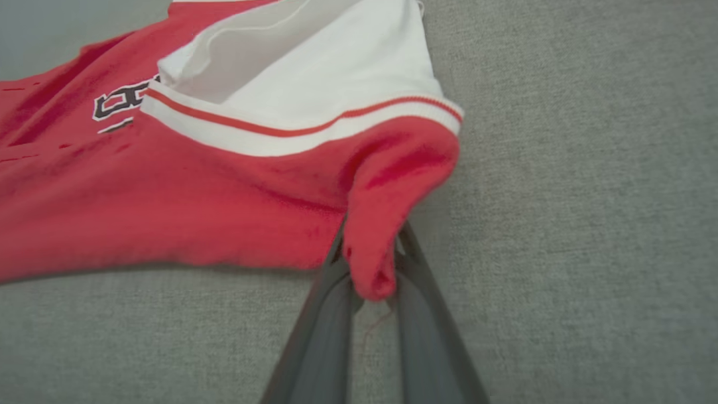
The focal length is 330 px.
How far is the spot at (608, 185) from me, looking through this camera? Answer: Roughly 10.9 cm from the viewpoint.
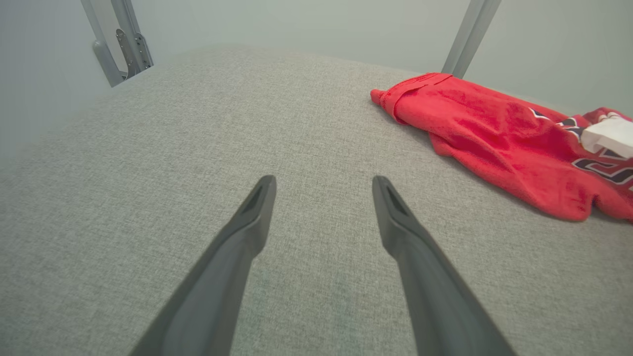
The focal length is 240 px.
How far is the spot at (227, 306) from me, looking through this camera? Answer: Roughly 6.5 cm from the viewpoint.
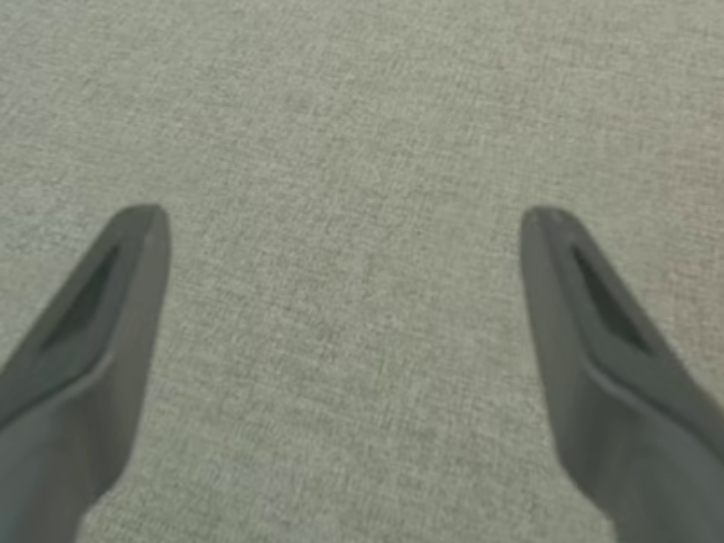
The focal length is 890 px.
How far is the spot at (504, 269) from me, looking through this camera? Answer: Roughly 20.4 cm from the viewpoint.
